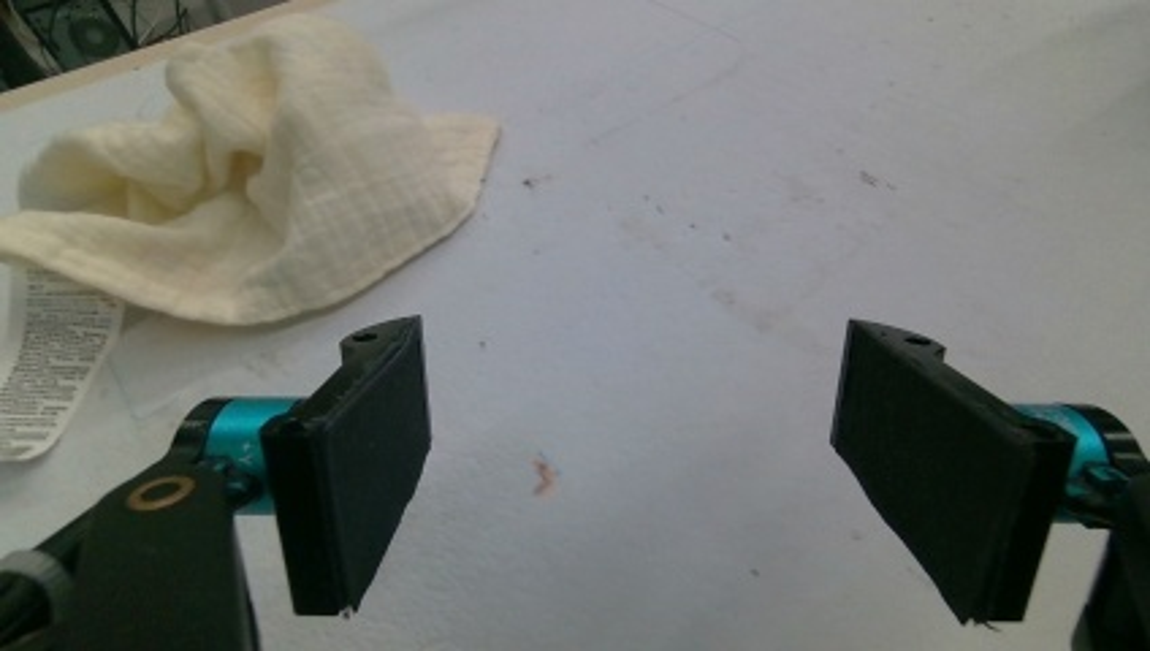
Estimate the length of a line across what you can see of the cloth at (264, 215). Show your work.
Real size ≈ 9.5 cm
Opposite edges: (166, 68), (324, 304)
Size in the image = sqrt((324 - 166)^2 + (304 - 68)^2) = 284 px
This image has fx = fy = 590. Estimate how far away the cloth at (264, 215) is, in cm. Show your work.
Distance = focal length * real size / size in the image = 590 * 9.5 / 284 = 19.7 cm
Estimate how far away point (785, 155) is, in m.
0.265
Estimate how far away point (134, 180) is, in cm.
20.7
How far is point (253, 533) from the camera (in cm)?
16.5
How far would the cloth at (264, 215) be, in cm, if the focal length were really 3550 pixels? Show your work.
Distance = focal length * real size / size in the image = 3550 * 9.5 / 284 = 118.8 cm
